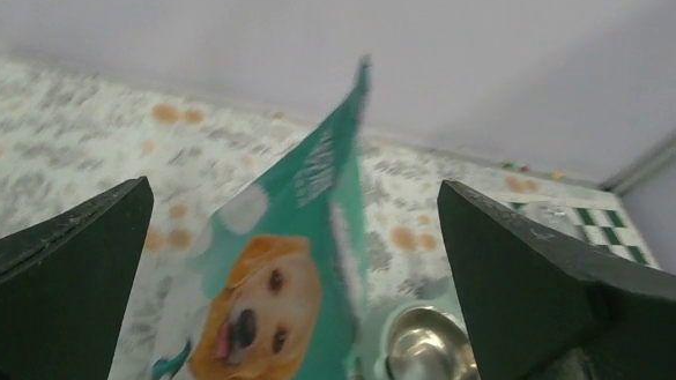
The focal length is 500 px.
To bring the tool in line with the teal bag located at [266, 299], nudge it left.
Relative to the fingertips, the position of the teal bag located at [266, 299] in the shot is lower.
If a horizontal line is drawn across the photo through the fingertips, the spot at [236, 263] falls below it.
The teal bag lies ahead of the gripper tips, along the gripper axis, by 3.2 cm.
